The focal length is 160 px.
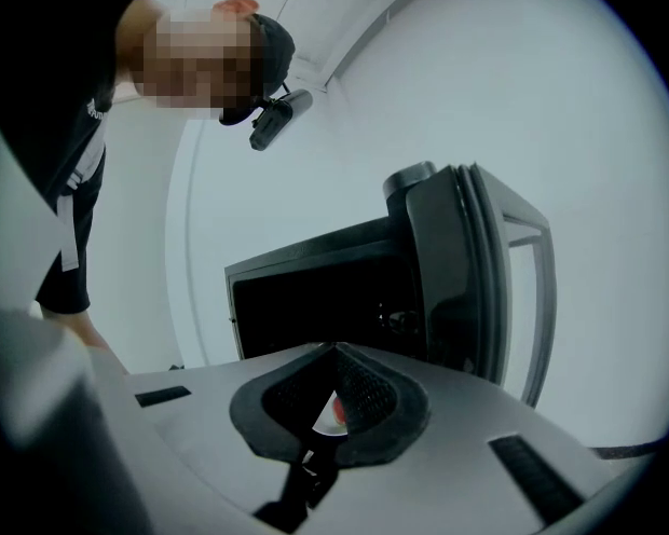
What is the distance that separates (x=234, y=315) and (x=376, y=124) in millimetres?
1132

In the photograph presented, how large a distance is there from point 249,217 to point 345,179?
0.67 meters

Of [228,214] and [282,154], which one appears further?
[282,154]

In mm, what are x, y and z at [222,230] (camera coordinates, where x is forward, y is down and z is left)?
(628, -163, 491)

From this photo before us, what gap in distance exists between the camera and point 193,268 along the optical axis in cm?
55.1

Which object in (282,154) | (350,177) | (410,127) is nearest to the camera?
(410,127)

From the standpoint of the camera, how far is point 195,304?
0.54 meters

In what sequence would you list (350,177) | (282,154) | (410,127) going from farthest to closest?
(350,177) > (282,154) > (410,127)

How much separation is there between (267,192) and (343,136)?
0.71 metres

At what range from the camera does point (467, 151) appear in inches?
18.12

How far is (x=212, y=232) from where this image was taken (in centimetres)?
60.3

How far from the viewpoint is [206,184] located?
603 mm

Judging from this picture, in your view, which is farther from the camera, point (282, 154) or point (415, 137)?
point (282, 154)

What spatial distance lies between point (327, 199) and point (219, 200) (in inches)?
22.50

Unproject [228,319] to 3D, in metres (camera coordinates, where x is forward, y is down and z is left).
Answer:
(0.592, 0.218, 0.440)

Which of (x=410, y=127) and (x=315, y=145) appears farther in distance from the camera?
(x=315, y=145)

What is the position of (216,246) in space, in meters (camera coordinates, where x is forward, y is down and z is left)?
(0.607, -0.089, 0.505)

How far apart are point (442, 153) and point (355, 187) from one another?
1.734 ft

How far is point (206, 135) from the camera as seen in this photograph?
601 mm

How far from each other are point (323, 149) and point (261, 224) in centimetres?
69.6

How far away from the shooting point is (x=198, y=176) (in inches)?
22.92

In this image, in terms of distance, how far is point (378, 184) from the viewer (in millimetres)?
824

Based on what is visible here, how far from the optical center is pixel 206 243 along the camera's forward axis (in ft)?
1.93
